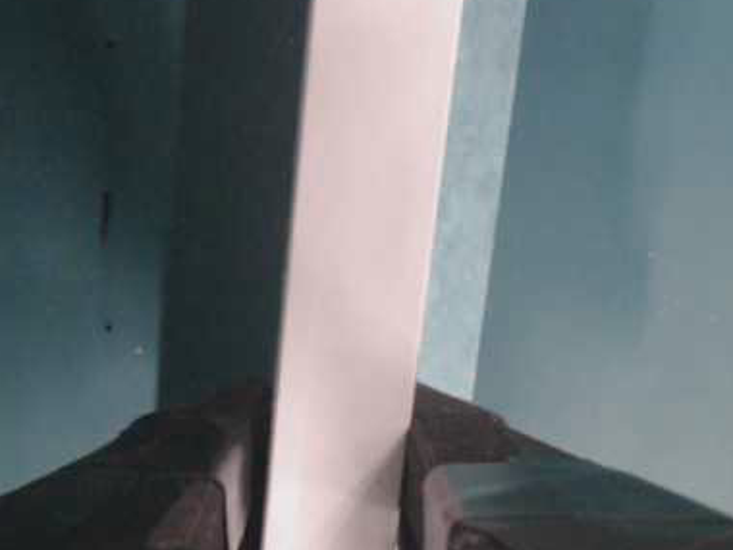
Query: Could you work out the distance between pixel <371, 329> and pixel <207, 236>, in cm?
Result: About 5.9cm.
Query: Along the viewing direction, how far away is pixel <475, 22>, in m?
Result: About 0.181m.
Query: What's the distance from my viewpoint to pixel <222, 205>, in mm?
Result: About 183mm.
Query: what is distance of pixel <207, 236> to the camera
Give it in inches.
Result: About 7.2in.
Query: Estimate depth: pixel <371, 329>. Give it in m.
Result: About 0.131m.
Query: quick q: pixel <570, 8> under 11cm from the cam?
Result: No.
